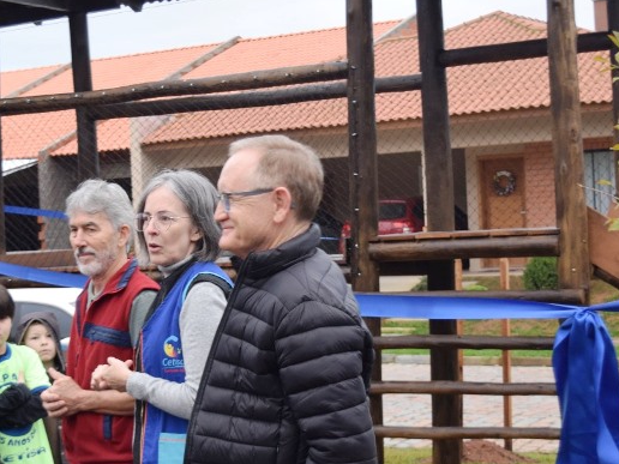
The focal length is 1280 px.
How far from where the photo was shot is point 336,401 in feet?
10.5

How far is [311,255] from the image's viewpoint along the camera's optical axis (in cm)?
344

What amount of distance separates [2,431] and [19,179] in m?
21.0

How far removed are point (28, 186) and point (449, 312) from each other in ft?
73.5

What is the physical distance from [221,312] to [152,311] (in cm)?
42

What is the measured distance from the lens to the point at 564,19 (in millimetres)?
8177

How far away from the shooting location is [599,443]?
4484mm

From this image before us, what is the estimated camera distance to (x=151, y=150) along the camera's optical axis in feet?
65.1

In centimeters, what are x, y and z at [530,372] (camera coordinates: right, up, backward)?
(329, -210, -1935)

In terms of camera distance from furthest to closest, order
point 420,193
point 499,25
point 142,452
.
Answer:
point 499,25 → point 420,193 → point 142,452

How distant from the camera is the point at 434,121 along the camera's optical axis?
33.3 ft

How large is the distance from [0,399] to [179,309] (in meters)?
2.25

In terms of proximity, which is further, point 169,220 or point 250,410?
point 169,220

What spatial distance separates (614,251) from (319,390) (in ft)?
17.4

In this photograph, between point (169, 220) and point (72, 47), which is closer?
point (169, 220)

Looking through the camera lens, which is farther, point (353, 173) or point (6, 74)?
point (6, 74)

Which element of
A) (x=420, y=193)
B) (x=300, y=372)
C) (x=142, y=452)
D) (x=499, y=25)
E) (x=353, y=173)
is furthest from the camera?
(x=499, y=25)

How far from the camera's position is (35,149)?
27.0 metres

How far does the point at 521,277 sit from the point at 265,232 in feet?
64.0

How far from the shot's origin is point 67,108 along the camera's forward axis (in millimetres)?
9442

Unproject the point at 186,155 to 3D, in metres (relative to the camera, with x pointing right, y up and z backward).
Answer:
(-2.04, 1.28, -21.14)

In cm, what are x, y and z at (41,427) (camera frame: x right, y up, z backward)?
(-133, -97, -626)

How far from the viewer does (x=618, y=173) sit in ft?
30.6
